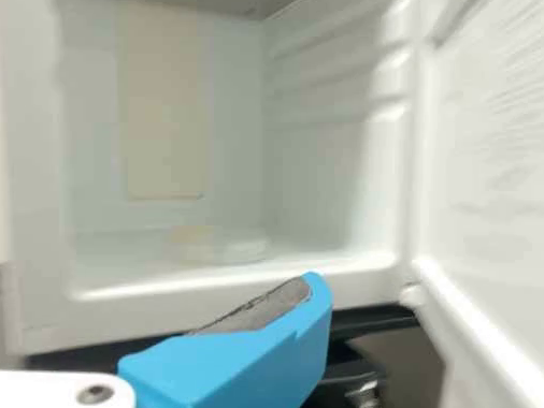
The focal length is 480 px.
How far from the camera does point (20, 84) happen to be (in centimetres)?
28.5

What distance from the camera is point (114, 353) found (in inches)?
12.63

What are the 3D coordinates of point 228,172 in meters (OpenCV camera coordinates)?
(-0.054, -0.039, 0.599)

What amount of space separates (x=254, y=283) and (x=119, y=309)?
0.315ft

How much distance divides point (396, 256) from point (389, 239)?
1.4 cm

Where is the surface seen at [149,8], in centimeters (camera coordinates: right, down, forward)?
(-13.9, -22.2, 55.6)

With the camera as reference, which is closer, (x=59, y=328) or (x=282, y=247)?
(x=59, y=328)

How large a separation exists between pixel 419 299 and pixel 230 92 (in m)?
0.334

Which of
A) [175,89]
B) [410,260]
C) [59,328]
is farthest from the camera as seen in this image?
[175,89]

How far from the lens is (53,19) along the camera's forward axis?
28.9 centimetres

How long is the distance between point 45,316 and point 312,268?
197 mm

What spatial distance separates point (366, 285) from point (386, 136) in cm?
12.7

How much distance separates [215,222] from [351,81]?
0.241 meters

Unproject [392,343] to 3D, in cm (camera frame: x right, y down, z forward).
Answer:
(10.5, 12.2, 42.6)

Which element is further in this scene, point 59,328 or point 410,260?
point 410,260

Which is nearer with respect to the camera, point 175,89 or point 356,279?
point 356,279

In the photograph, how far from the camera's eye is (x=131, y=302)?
1.044 feet

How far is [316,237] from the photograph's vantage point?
51.5 cm

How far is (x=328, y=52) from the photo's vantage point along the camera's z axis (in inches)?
19.47

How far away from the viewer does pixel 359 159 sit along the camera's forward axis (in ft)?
1.479

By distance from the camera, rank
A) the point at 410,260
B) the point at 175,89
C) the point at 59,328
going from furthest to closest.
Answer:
1. the point at 175,89
2. the point at 410,260
3. the point at 59,328

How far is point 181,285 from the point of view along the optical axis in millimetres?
333

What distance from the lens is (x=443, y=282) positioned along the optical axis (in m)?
0.351
